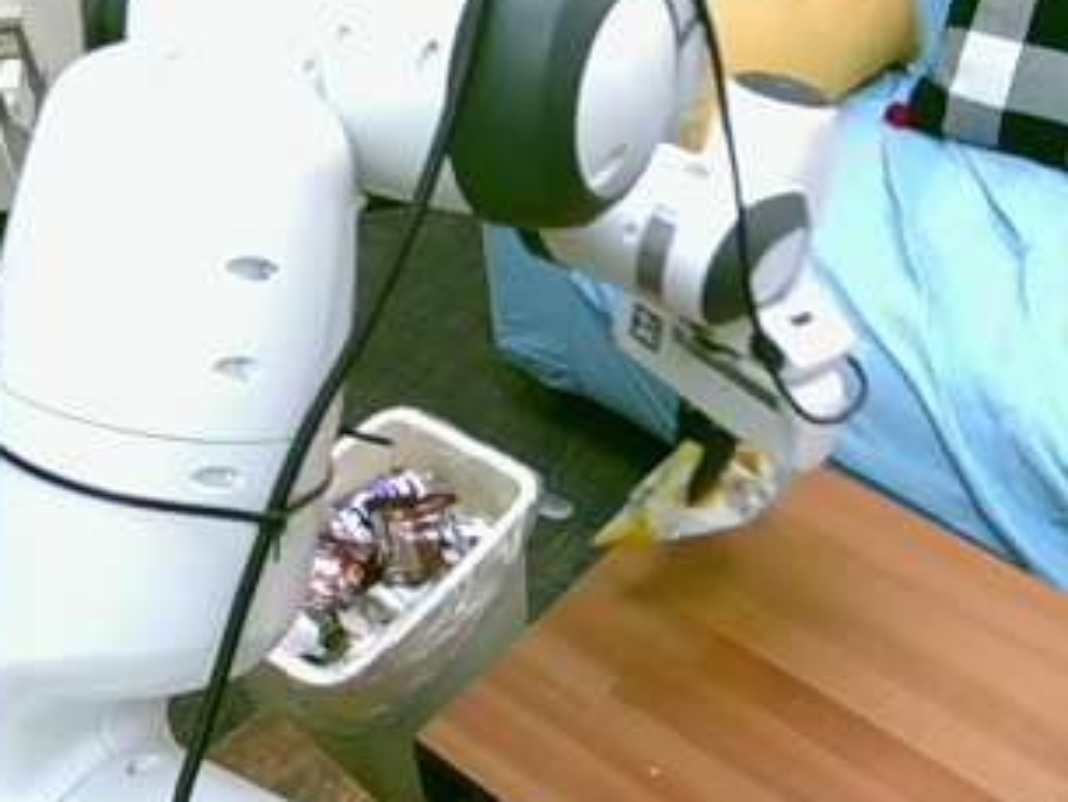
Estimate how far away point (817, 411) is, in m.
0.94
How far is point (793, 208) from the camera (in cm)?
83.9
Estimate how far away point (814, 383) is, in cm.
94.0
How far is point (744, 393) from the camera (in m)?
0.98
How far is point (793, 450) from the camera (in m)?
0.96
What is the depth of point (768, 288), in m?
0.85
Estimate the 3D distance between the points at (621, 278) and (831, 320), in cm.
17.2
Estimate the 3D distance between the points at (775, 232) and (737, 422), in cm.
20.4
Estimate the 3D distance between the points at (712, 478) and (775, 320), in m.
0.17
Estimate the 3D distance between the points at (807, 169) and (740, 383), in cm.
17.4
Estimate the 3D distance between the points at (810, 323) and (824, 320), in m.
0.01
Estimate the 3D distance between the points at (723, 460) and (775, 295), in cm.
21.5
